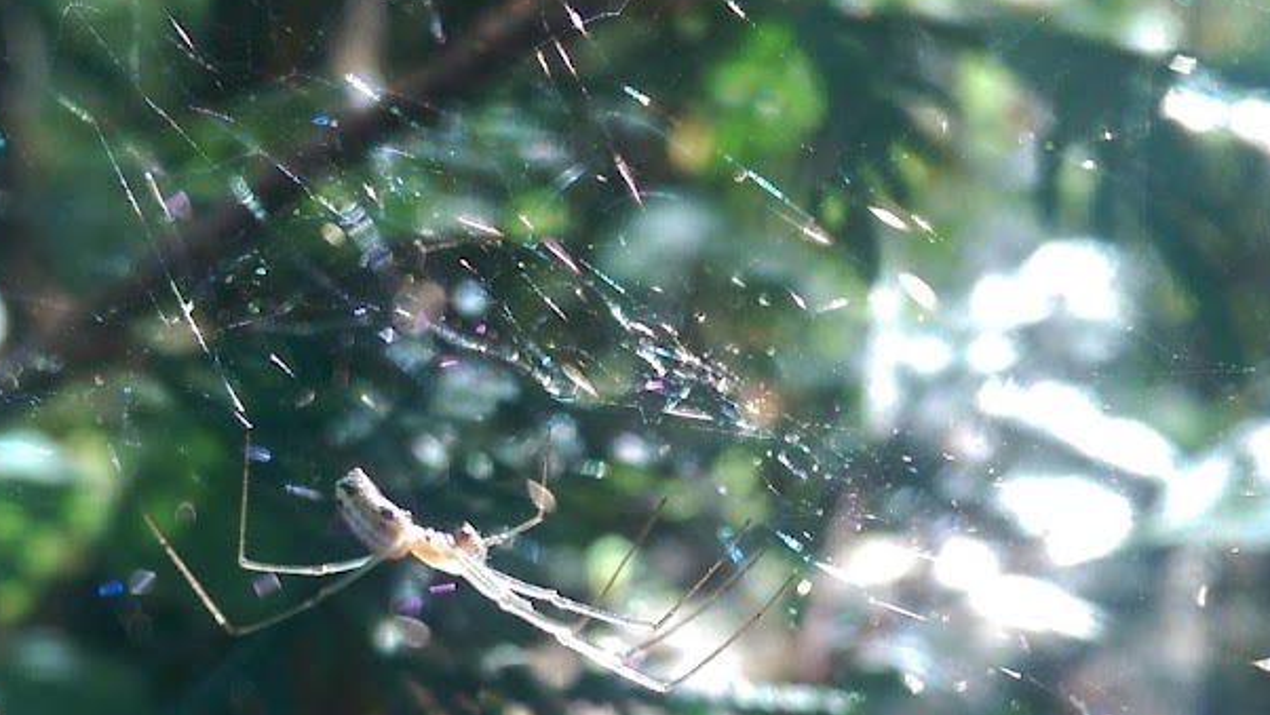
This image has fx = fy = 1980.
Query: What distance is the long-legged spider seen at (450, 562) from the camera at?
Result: I'd estimate 94mm.
